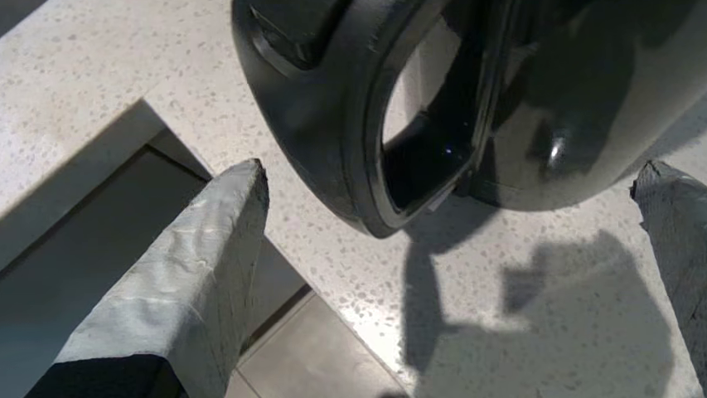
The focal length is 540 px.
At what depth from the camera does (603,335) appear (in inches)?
10.44

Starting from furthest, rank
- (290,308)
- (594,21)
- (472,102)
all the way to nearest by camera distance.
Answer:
(290,308)
(472,102)
(594,21)

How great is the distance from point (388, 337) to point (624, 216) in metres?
0.14

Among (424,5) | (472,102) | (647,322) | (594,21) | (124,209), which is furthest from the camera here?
(124,209)

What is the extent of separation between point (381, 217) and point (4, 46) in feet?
1.06

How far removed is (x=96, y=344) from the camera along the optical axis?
9.0 centimetres

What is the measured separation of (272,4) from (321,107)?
0.77 inches

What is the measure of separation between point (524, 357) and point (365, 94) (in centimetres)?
22.2

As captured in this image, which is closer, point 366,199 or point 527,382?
point 366,199

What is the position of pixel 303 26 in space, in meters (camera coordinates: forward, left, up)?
(0.084, 0.007, 0.026)

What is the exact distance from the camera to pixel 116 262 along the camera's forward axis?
1.654ft

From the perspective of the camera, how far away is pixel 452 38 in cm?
14.3

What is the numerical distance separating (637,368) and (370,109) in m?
0.24

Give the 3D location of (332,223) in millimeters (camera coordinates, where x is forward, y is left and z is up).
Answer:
(303, 10, -14)

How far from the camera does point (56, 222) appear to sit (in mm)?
383

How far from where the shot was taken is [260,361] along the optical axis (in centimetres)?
113.5

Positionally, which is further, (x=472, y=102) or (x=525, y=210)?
(x=525, y=210)

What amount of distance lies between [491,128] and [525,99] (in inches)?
1.16

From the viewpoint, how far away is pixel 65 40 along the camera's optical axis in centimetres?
36.1

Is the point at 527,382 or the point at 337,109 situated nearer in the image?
the point at 337,109

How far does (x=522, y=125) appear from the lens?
7.00 inches

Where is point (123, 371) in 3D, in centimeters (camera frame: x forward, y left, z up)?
(8.5, 3.5, -2.6)

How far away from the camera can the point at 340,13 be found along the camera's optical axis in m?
0.08
